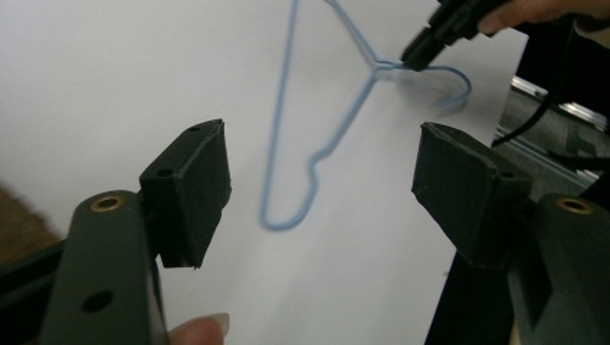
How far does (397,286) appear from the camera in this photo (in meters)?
0.229

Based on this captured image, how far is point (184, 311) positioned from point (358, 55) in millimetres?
313

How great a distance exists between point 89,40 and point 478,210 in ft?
1.204

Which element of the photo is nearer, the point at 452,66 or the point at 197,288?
the point at 197,288

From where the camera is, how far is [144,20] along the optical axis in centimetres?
33.3

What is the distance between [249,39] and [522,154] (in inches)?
50.44

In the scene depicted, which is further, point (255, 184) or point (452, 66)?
point (452, 66)

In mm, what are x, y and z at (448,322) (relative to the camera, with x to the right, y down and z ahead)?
(122, 128, 264)

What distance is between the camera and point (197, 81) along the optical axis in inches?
11.81

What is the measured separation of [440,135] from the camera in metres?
0.099

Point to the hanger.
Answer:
(281, 108)

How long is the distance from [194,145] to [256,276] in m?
0.149

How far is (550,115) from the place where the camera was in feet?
4.490

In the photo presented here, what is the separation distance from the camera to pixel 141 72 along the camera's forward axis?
0.294 m

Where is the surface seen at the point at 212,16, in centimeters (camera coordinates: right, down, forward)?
(-10.6, -17.9, 35.6)

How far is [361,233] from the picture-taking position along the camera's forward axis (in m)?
0.247

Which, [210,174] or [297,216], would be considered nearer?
[210,174]

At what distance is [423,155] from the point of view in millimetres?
109
